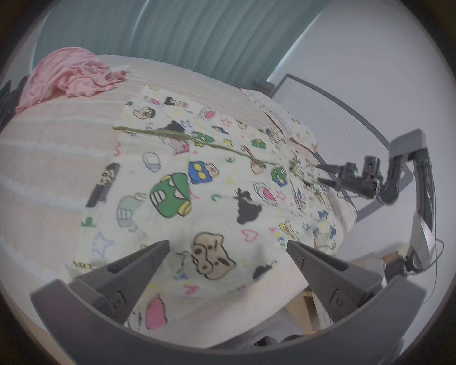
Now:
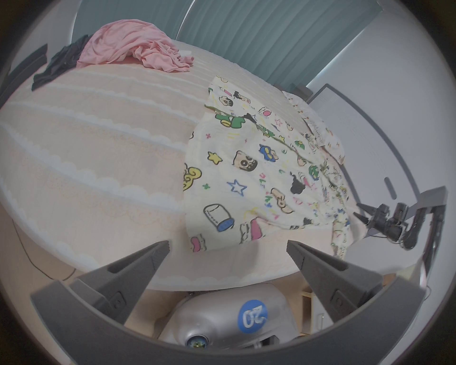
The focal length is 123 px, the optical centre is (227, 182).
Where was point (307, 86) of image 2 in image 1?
[268, 80]
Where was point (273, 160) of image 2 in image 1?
[209, 178]
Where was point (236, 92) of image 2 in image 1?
[168, 98]
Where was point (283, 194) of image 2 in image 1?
[220, 235]
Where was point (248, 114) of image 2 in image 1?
[174, 122]
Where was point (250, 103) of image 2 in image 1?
[187, 106]
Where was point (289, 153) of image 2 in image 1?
[238, 160]
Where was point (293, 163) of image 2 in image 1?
[245, 173]
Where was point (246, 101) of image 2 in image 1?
[181, 105]
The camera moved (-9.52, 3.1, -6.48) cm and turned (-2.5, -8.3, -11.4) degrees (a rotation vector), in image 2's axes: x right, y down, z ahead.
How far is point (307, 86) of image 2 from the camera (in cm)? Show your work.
Same point in image 1: (268, 80)
Lens distortion: too large to triangulate
Estimated depth ≈ 116.0 cm
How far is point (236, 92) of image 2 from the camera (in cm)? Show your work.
Same point in image 1: (168, 98)
Lens distortion: too large to triangulate
Estimated depth ≈ 32.8 cm
